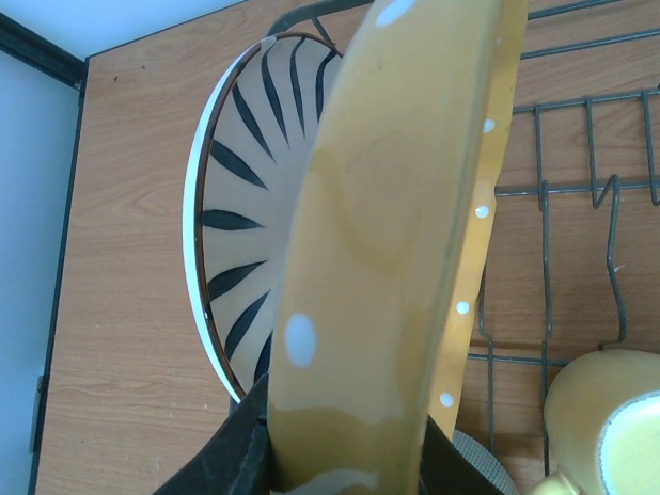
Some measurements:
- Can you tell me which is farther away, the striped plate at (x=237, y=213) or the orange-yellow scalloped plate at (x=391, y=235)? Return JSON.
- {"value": "striped plate"}
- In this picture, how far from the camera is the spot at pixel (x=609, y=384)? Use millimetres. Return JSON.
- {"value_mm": 169}
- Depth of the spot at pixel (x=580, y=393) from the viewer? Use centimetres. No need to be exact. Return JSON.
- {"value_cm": 19}
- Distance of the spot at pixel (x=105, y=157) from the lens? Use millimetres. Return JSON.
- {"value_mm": 472}
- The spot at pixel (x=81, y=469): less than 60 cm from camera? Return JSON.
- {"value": true}
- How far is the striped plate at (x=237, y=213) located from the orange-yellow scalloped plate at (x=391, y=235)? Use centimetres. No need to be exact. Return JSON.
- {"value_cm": 12}
